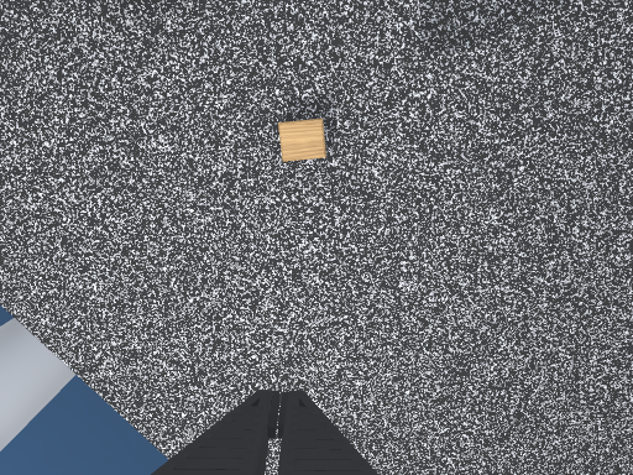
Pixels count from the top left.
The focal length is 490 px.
depth at the spot at (529, 308) (m) = 0.362
depth of the block at (302, 140) (m) = 0.308
true distance the block at (302, 140) to the spot at (282, 141) (m) = 0.012
straight-line distance the spot at (529, 308) to the spot at (72, 401) (m) = 0.626
